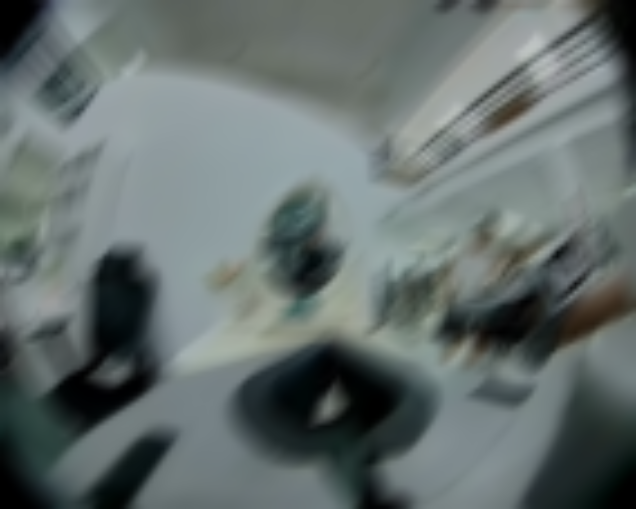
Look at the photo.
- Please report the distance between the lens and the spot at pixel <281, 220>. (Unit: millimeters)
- 937 millimeters
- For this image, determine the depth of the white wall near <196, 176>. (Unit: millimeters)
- 852 millimeters
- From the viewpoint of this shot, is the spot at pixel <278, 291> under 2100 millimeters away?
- yes
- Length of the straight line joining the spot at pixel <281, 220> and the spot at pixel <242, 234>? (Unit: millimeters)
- 234 millimeters
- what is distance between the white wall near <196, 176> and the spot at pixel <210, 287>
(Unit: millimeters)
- 690 millimeters
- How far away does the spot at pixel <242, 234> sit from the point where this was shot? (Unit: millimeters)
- 863 millimeters
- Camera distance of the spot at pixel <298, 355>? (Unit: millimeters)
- 83 millimeters
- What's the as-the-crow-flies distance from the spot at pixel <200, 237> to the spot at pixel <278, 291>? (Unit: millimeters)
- 538 millimeters
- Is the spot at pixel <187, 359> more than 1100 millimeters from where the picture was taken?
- no
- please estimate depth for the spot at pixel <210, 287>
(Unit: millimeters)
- 826 millimeters
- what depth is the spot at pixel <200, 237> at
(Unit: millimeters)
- 829 millimeters
